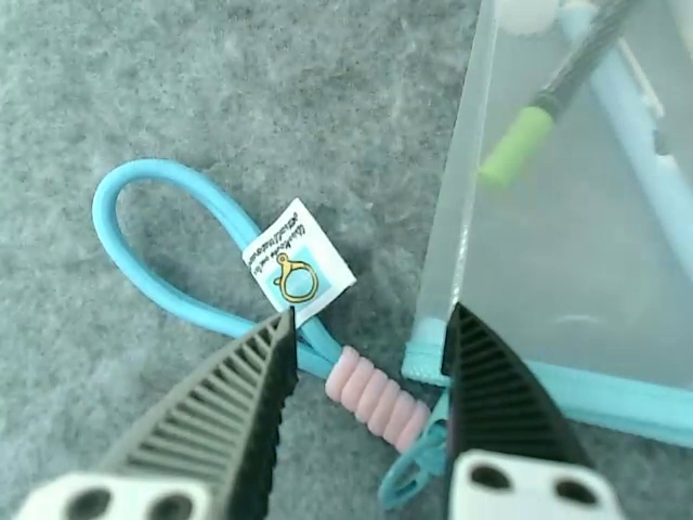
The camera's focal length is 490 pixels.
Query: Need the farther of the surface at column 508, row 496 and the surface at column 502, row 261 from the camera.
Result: the surface at column 502, row 261
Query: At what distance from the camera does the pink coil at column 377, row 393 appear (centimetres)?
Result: 14.1 cm
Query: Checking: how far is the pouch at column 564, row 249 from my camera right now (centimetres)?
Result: 15.6 cm
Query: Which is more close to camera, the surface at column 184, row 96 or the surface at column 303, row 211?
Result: the surface at column 303, row 211
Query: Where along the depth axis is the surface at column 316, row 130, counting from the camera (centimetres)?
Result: 17.7 cm
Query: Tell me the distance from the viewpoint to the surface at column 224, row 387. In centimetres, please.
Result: 10.0 cm
